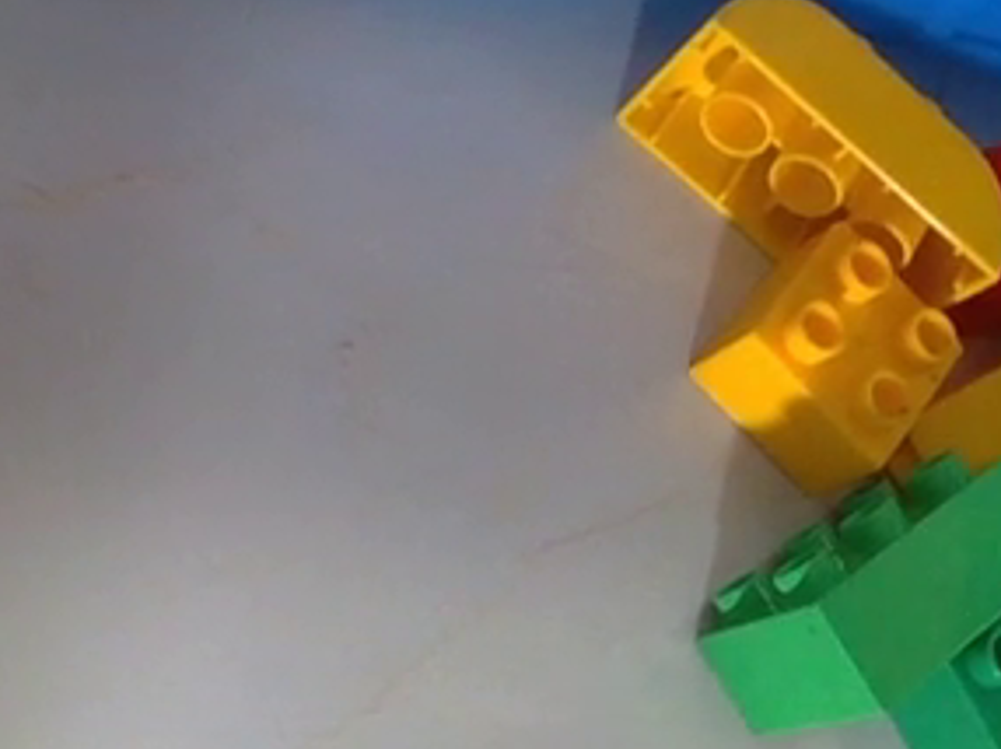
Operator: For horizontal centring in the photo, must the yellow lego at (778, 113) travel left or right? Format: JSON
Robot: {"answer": "left"}
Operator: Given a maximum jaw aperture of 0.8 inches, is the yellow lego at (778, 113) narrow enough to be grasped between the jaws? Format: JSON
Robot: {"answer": false}
